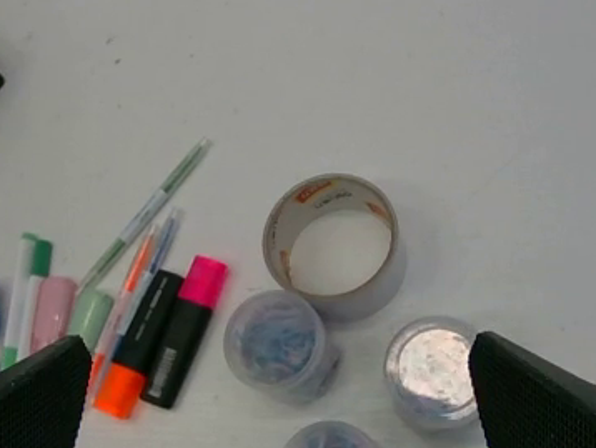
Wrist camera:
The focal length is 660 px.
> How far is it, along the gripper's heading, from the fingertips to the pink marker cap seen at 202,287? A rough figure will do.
Approx. 19 centimetres
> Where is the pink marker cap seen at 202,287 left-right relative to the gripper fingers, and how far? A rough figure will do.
5 centimetres to the left
